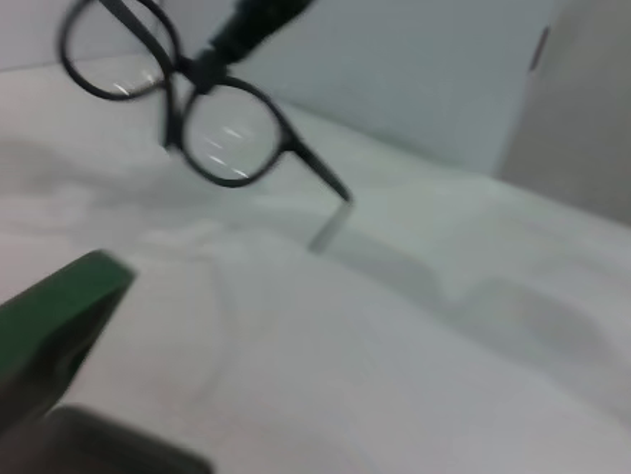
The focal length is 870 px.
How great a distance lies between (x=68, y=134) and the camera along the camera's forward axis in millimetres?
643

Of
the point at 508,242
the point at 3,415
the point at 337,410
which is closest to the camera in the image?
the point at 3,415

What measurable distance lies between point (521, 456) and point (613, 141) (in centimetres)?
160.7

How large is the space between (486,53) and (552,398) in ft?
1.519

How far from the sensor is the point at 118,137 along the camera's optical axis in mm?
668

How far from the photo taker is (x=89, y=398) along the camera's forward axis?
0.363m

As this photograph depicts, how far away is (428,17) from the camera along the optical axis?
2.805ft

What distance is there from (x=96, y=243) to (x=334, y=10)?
1.546 feet

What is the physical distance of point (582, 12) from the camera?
1789 mm

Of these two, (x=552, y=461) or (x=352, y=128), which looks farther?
(x=352, y=128)

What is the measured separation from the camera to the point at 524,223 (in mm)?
765

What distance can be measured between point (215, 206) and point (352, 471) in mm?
269

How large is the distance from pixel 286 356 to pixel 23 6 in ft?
1.421

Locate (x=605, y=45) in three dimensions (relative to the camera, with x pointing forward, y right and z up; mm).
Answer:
(1811, 607, 401)

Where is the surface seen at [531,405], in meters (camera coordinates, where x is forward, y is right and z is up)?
(0.462, 0.113, -0.088)

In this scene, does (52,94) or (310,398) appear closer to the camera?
(310,398)

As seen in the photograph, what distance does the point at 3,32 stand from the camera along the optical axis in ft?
2.303

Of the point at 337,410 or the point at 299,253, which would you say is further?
the point at 299,253

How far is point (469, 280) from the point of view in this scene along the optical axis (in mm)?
601

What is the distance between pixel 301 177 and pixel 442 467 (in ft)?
1.176

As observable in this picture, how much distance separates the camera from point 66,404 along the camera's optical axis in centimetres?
35.5

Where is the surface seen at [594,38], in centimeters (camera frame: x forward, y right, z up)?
(180.6, 58.2, 41.5)

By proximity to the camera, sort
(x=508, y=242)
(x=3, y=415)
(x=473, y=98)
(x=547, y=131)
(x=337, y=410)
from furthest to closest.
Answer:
(x=547, y=131) > (x=473, y=98) > (x=508, y=242) > (x=337, y=410) > (x=3, y=415)
